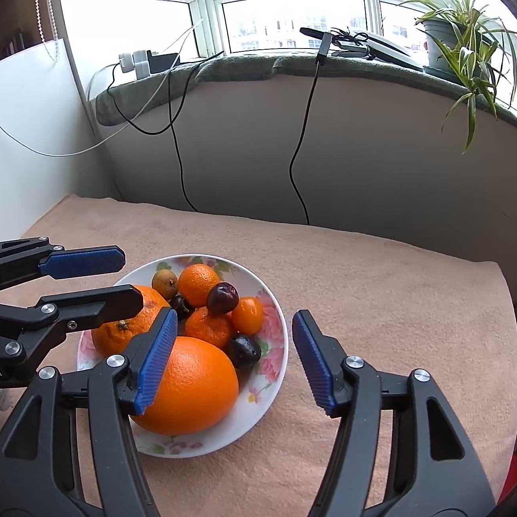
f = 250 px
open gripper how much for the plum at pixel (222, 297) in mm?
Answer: 24 millimetres
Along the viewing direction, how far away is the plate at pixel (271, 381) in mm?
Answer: 143 millimetres
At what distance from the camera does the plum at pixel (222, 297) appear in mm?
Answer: 163 millimetres
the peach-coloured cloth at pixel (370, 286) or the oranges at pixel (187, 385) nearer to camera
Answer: The oranges
